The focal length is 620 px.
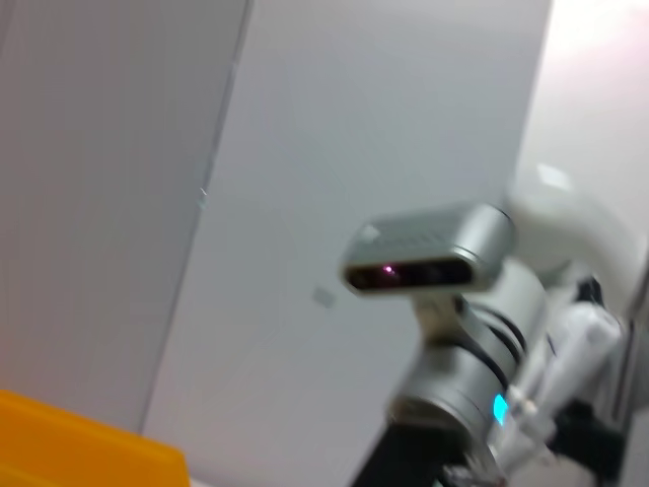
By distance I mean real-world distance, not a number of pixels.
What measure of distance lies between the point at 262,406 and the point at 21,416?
35.1 cm

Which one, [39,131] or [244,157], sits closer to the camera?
[39,131]

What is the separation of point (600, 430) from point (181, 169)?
154.1 cm

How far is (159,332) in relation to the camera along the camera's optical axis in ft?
2.72

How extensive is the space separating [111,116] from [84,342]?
240 millimetres

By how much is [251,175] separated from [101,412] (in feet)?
1.16

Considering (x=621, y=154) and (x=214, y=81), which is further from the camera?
(x=621, y=154)

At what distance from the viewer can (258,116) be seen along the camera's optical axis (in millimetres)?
851

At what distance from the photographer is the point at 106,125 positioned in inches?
24.11

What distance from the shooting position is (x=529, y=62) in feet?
2.62

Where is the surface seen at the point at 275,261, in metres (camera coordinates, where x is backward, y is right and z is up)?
(-0.829, -0.057, -0.020)

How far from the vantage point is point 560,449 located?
1.81m

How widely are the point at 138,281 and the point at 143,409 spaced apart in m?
0.20

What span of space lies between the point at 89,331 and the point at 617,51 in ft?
6.33

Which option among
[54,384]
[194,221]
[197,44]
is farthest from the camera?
[194,221]

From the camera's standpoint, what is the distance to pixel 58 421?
509 mm

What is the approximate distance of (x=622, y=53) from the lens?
1996 millimetres

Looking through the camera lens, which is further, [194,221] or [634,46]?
[634,46]

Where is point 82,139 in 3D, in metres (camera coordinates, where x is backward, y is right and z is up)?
(-0.580, -0.219, 0.100)

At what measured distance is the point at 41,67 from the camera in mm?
508

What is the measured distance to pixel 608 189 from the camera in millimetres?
2081

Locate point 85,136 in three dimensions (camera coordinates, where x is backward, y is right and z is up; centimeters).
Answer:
(-58.4, -21.8, 10.3)

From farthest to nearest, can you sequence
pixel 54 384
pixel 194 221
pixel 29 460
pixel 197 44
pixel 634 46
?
pixel 634 46 → pixel 194 221 → pixel 197 44 → pixel 54 384 → pixel 29 460
